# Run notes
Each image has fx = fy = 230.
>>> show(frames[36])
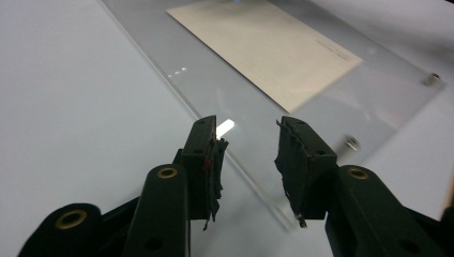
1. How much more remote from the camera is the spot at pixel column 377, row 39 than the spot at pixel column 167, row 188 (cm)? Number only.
23.6
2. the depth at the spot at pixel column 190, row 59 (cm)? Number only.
22.4
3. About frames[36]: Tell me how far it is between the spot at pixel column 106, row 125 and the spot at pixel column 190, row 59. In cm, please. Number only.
10.1
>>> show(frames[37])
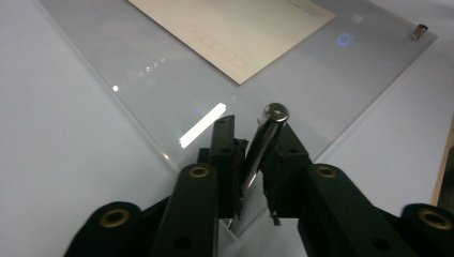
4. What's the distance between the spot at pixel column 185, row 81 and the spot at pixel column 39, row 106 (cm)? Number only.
8.5
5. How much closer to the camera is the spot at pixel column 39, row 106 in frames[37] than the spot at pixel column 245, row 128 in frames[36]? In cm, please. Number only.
5.0
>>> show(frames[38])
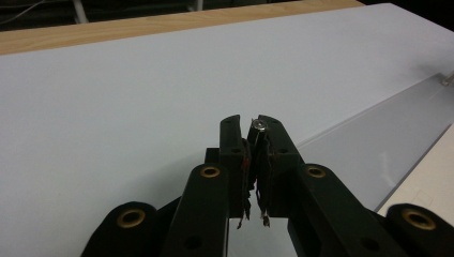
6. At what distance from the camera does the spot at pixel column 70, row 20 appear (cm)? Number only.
138.1
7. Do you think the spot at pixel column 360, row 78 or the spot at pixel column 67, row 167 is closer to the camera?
spot at pixel column 67, row 167
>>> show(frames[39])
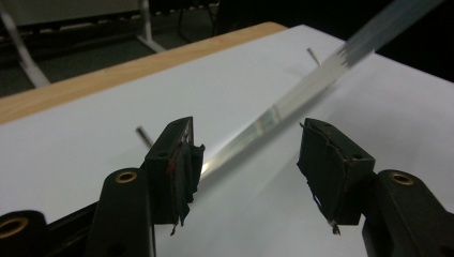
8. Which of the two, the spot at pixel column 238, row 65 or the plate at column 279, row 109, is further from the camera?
spot at pixel column 238, row 65
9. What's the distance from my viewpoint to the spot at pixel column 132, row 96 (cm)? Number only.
30.1
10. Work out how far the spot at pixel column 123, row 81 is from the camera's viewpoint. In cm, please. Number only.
35.5
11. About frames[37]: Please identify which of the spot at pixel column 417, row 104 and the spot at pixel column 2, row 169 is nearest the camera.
spot at pixel column 2, row 169
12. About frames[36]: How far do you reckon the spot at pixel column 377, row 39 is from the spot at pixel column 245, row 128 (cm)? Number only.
24.5
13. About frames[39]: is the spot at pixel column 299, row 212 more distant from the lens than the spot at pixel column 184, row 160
Yes.
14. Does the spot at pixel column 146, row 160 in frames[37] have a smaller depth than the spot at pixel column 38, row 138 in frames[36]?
Yes.
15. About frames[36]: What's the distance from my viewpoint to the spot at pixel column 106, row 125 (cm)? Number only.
16.7
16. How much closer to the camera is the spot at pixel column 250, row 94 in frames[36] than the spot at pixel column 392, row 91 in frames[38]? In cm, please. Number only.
4.2
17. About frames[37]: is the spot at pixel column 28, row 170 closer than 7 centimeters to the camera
No.
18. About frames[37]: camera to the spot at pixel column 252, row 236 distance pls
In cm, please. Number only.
9.4
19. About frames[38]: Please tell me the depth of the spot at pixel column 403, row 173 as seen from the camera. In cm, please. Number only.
17.0
